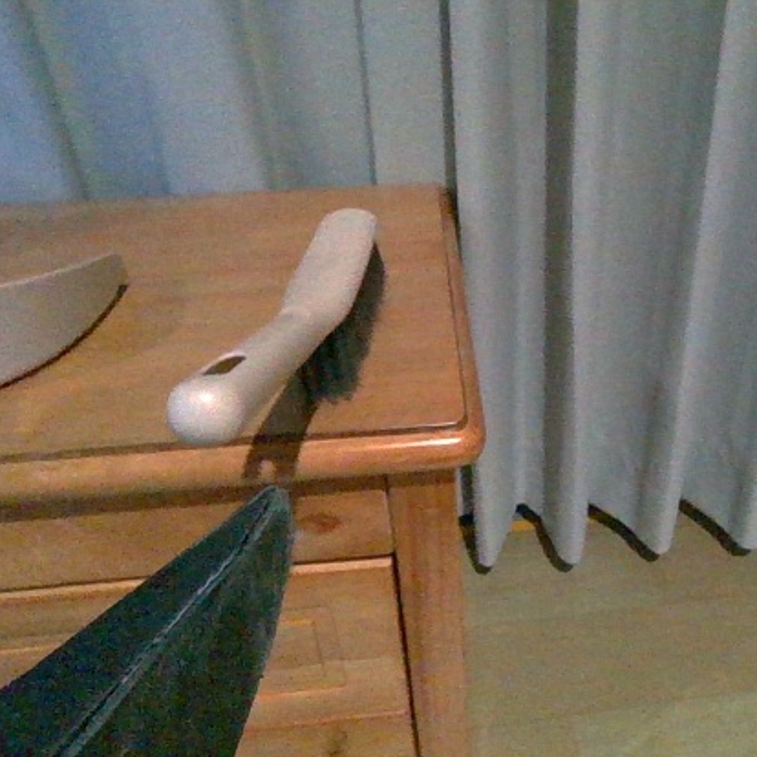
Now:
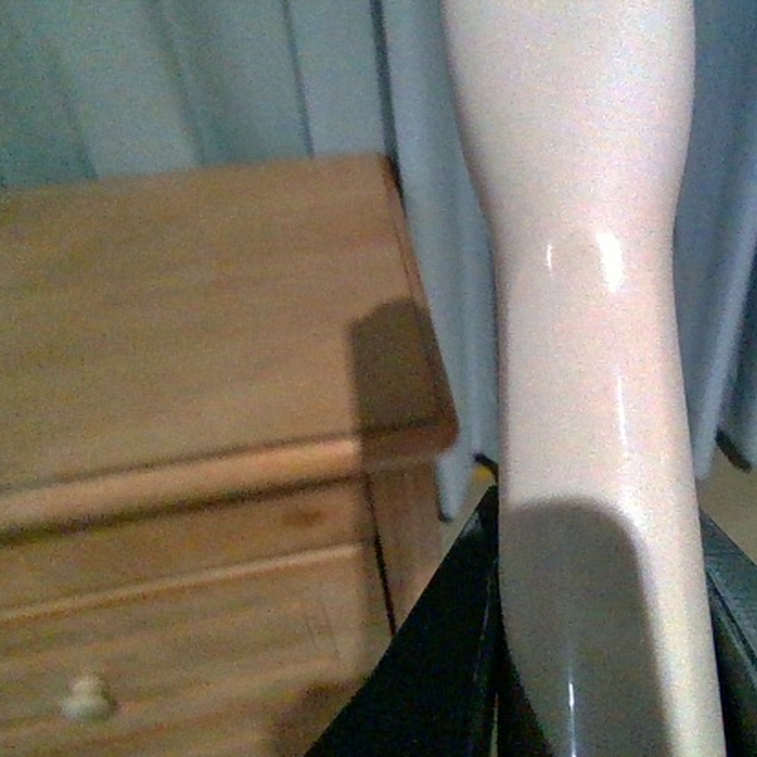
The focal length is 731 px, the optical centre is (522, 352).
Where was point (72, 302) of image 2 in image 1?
[124, 298]
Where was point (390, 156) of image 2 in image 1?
[449, 188]
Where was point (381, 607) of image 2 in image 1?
[395, 635]
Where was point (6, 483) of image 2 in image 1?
[26, 453]
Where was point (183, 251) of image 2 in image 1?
[238, 260]
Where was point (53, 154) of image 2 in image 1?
[133, 170]
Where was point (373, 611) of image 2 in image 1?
[388, 638]
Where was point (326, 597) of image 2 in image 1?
[337, 615]
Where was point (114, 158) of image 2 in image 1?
[187, 176]
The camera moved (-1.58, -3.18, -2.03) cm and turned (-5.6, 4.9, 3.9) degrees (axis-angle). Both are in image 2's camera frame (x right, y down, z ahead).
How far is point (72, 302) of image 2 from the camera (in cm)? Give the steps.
In image 1: (124, 298)
Lens distortion: small
Corrected for the turn = (124, 298) rotated by (5.6, -4.9, -3.9) degrees = (28, 252)
Parallax in y = 252 − 302 = -50 px
Pixels from centre = 252 − 352 = -100 px
Depth = (focal length × move down − pixels from centre × move ahead) ÷ parallax = (731 × (-3.18) − (-100) × (-2.03)) ÷ (-50) = (-2324.58 − 203) ÷ (-50) = -2527.58 ÷ (-50) = 50.6 cm
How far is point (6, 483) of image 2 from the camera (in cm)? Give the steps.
In image 1: (26, 453)
Lens distortion: small
Corrected for the turn = (26, 453) rotated by (5.6, -4.9, -3.9) degrees = (-58, 422)
Parallax in x = -58 − 6 = -64 px
Pixels from centre = -58 − 522 = -580 px
Depth = (focal length × move right − pixels from centre × move ahead) ÷ parallax = (731 × (-1.58) − (-580) × (-2.03)) ÷ (-64) = (-1154.98 − 1177.4) ÷ (-64) = -2332.38 ÷ (-64) = 36.4 cm
